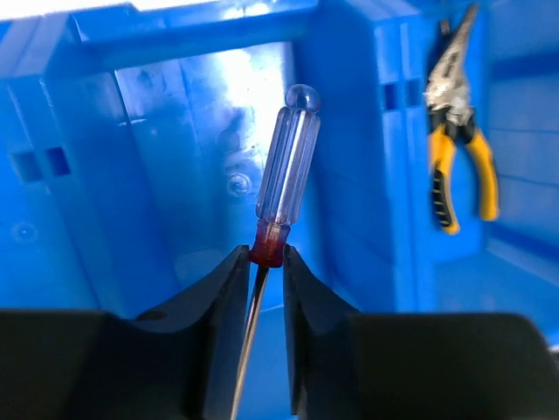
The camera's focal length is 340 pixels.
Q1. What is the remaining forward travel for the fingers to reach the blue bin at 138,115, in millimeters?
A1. 116

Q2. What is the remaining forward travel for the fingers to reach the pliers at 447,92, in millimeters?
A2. 150

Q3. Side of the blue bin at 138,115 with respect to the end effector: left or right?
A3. left

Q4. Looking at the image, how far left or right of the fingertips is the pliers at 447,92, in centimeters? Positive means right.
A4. 13.1

